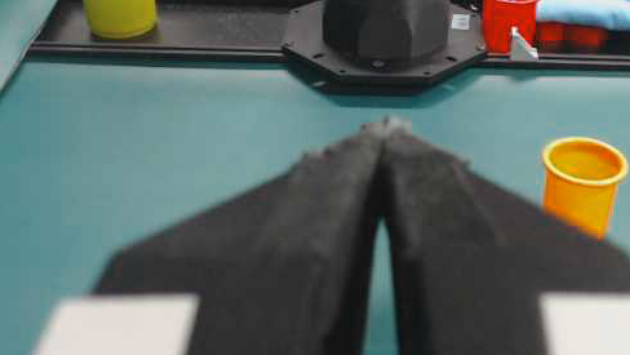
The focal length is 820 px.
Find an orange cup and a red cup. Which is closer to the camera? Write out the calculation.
Orange cup: at (584, 182), depth ≈ 56.3 cm
Red cup: at (510, 14), depth ≈ 81.7 cm
Compare the depths: 56.3 < 81.7
Answer: orange cup
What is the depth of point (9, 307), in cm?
53.4
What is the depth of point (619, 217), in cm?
62.8
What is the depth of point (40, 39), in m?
0.863
